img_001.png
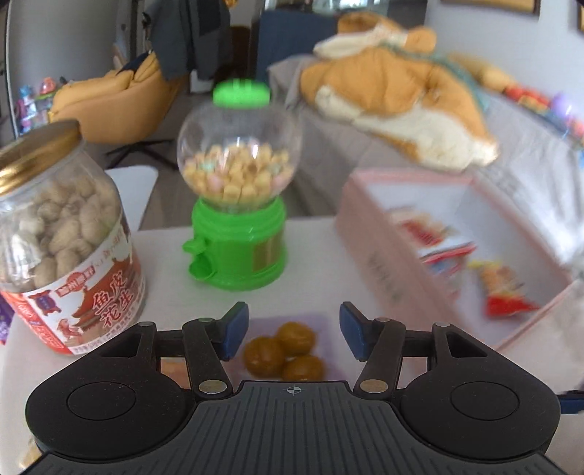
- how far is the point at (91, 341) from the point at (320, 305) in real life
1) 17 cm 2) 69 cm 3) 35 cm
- 1
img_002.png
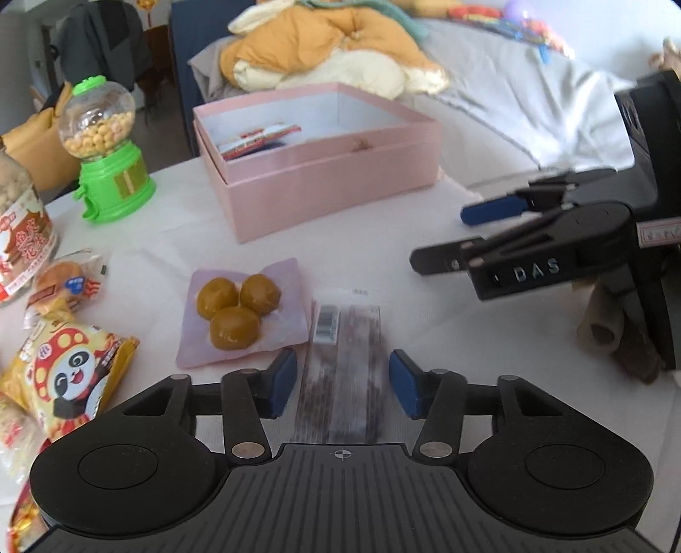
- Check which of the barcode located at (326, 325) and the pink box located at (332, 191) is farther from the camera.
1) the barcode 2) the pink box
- 2
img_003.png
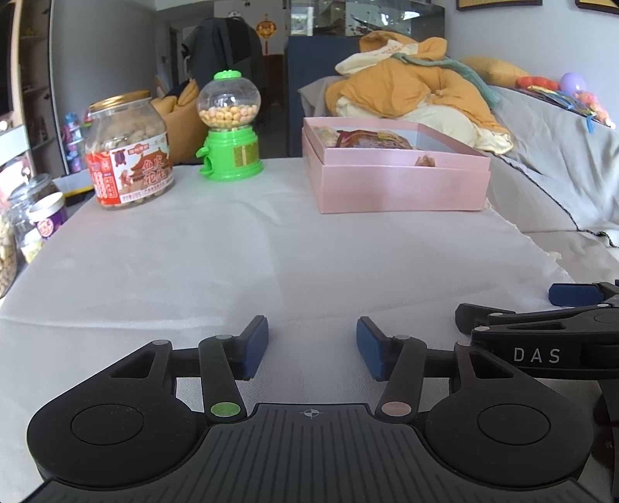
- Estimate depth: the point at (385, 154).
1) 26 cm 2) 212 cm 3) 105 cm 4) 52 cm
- 1
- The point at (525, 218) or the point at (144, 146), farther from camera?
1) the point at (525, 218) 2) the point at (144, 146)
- 1
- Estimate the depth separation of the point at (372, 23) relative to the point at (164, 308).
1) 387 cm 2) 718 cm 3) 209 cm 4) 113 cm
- 4
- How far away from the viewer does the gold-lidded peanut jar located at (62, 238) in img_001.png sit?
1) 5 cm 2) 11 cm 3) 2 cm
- 2
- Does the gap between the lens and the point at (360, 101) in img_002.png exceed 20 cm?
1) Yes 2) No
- 1
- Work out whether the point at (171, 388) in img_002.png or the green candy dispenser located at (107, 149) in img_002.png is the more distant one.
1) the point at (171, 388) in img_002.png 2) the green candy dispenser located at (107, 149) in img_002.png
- 2
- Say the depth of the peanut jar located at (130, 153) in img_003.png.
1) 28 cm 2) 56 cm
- 1
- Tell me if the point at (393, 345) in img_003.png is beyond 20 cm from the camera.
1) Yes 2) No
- 2
